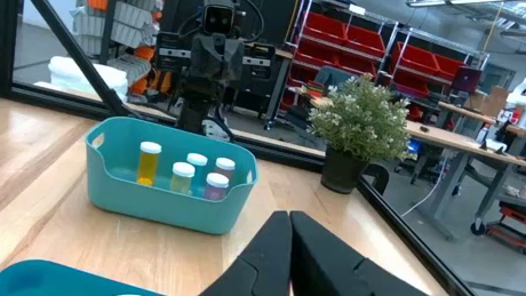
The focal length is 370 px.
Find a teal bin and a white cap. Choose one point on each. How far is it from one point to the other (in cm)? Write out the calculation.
Teal bin: at (120, 196), depth: about 41.0 cm
White cap: at (151, 148), depth: about 47.8 cm
Offset across the image: about 5.8 cm
Depth offset = 47.8 - 41.0 = 6.8 cm
Straight-line distance = sqrt(offset across the image^2 + depth offset^2) = sqrt(5.8^2 + 6.8^2) = 8.9 cm
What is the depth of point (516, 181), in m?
3.391
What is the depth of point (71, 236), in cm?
37.1
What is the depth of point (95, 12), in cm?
244.3
